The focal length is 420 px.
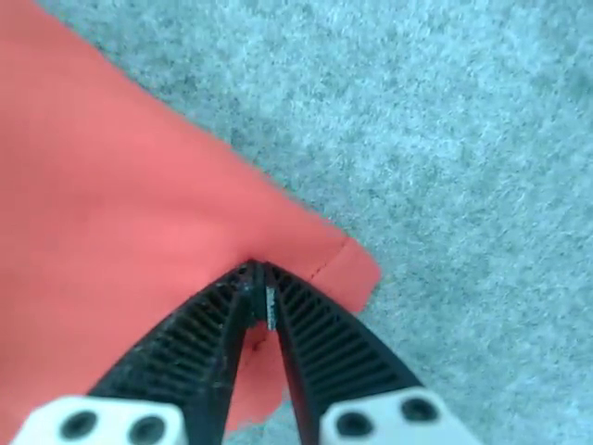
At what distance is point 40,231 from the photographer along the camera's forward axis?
0.131 metres

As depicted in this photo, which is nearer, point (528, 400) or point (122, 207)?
point (122, 207)

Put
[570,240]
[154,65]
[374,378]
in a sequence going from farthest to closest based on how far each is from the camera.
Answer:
1. [570,240]
2. [154,65]
3. [374,378]

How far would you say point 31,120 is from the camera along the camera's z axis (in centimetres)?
12.1

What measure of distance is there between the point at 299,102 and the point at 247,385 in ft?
0.313

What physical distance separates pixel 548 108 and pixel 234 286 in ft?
0.351

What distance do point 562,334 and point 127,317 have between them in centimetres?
15.0

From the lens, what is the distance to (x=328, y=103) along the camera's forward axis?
0.406ft

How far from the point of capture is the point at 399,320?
0.145 metres

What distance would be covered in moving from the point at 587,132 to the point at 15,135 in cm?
17.1

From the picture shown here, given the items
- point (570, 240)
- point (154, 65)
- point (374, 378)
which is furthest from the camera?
point (570, 240)

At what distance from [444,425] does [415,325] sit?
74 millimetres

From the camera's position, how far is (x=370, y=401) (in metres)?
0.078

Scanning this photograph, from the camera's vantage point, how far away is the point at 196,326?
0.325 feet

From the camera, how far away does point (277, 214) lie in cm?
12.9

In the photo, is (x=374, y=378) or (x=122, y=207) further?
(x=122, y=207)

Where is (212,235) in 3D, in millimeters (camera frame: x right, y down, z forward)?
(-24, 6, 130)

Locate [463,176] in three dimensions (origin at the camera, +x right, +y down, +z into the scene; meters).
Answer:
(0.054, -0.012, 0.131)

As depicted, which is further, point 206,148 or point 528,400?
point 528,400

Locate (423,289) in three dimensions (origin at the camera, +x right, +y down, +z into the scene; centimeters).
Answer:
(4.5, 2.5, 14.2)

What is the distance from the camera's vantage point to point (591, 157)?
13.1 cm

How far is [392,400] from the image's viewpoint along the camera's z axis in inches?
3.09
